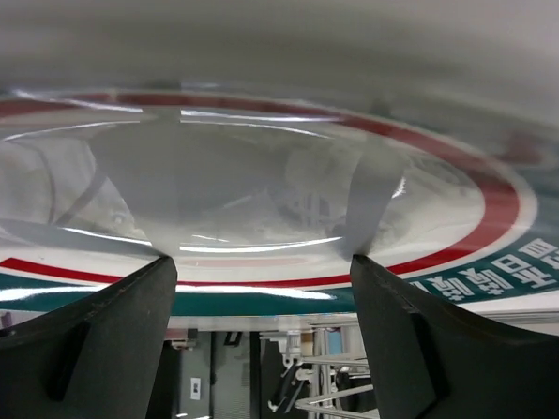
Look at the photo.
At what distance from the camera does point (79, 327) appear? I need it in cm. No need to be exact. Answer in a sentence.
The distance from the camera to point (79, 327) is 8 cm.
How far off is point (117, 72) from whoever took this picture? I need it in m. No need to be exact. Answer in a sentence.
The camera is separated from point (117, 72) by 0.07 m.
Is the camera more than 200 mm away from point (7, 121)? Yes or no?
no
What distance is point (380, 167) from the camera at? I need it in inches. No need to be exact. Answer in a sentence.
The z-distance from the camera to point (380, 167) is 4 in.
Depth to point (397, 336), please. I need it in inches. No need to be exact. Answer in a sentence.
The camera sees point (397, 336) at a depth of 4 in.
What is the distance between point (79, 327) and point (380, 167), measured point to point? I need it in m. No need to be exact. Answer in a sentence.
A straight line from point (79, 327) to point (380, 167) would be 0.08 m long.
